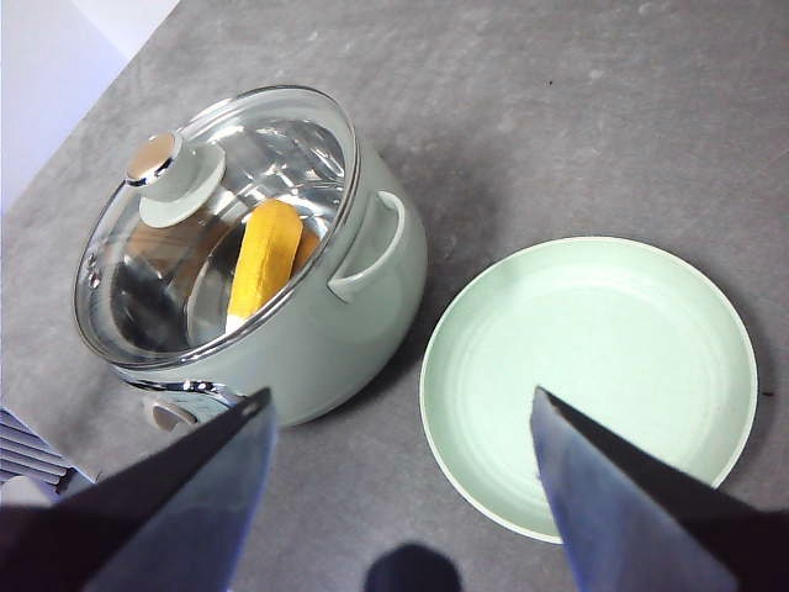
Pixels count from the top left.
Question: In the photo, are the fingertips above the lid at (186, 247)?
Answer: No.

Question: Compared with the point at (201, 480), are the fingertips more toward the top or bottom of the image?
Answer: The fingertips are closer to the top edge than the point at (201, 480).

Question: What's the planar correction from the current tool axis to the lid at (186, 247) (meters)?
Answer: You'd move 0.186 m to the left and 0.063 m down.

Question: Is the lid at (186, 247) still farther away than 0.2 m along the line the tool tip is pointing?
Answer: Yes.

